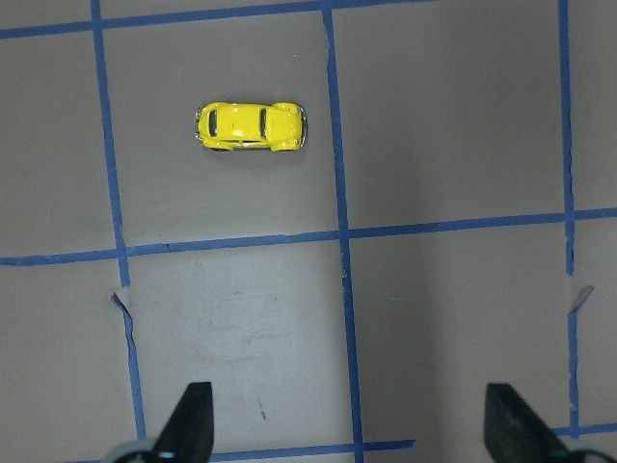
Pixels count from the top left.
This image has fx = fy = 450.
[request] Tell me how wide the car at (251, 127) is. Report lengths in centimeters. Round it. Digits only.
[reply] 4
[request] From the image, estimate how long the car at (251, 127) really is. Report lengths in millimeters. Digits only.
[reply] 113
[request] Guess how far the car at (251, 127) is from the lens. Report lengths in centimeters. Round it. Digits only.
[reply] 45
